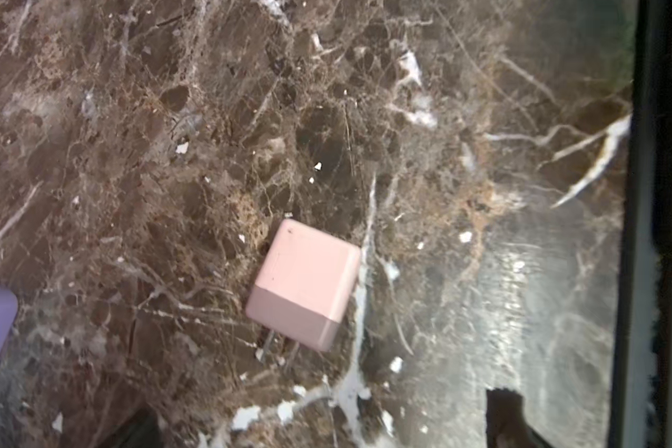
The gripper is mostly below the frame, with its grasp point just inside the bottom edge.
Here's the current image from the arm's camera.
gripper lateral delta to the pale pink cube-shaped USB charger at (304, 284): left by 0.8 cm
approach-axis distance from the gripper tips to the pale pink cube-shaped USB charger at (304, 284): 6.5 cm
